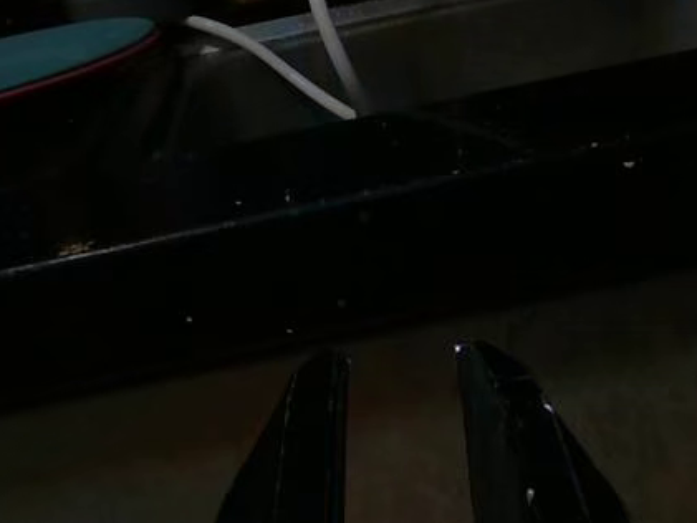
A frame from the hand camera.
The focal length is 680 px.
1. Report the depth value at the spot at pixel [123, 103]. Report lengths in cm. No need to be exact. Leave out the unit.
41
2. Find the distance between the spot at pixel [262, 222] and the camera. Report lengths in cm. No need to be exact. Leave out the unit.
20
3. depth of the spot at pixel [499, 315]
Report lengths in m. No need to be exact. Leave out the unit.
0.25
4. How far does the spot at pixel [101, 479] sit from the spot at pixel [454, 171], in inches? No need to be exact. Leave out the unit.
7
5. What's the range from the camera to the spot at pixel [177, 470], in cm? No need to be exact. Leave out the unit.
27
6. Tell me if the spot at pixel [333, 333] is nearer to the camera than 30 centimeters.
yes
